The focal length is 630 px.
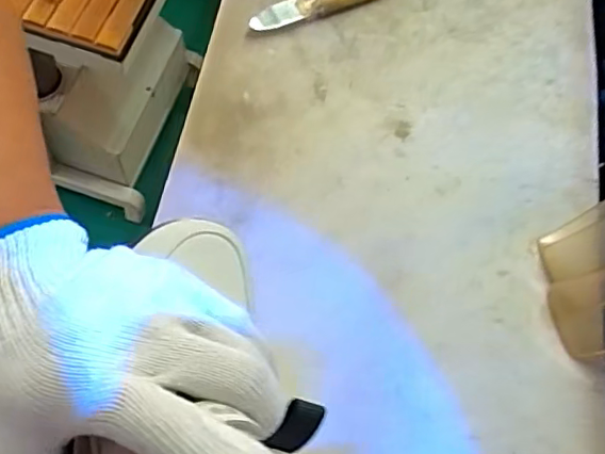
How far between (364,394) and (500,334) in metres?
0.097

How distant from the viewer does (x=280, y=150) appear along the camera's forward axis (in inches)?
18.14

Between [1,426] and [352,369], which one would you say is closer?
[1,426]

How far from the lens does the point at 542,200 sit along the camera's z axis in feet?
1.541

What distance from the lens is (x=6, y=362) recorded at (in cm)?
25.3

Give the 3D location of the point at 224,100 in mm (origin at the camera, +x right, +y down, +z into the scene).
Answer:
(-59, -93, 466)

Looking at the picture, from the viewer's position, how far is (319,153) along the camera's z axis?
46.4cm

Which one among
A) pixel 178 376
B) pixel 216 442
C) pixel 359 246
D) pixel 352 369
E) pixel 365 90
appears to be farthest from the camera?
pixel 365 90

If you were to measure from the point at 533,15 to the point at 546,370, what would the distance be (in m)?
0.296

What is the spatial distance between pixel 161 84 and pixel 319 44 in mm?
754

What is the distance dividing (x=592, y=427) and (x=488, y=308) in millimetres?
88

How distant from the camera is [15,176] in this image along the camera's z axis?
0.996ft

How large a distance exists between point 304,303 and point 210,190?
0.100m

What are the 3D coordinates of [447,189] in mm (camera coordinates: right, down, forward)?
(99, -26, 460)

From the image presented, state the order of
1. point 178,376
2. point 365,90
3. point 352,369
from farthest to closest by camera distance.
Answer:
point 365,90, point 352,369, point 178,376

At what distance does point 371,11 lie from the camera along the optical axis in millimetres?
530

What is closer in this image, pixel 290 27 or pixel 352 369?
pixel 352 369

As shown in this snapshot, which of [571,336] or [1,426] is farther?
[571,336]

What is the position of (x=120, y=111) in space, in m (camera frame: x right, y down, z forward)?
(-0.335, -0.212, 1.137)

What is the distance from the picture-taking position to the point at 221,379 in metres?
0.256

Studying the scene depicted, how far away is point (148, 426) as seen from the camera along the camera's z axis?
0.219 m

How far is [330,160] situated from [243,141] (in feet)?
0.210

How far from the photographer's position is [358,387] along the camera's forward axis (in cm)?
38.6
